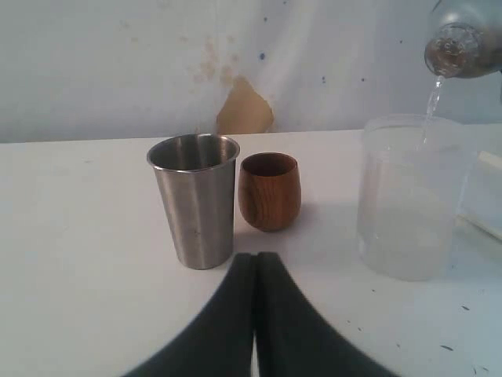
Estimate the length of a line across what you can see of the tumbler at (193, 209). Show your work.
Real size ~ 14.1 cm
Edges: (193, 134), (193, 269)
Apparent size = 269 - 134 = 135 px
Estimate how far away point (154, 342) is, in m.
0.329
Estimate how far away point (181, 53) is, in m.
0.678
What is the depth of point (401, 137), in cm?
36.0
